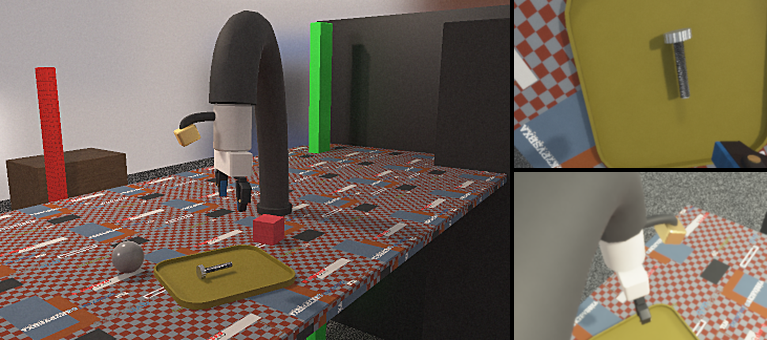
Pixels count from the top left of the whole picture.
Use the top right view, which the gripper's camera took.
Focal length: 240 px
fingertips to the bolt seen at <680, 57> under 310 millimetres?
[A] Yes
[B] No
A
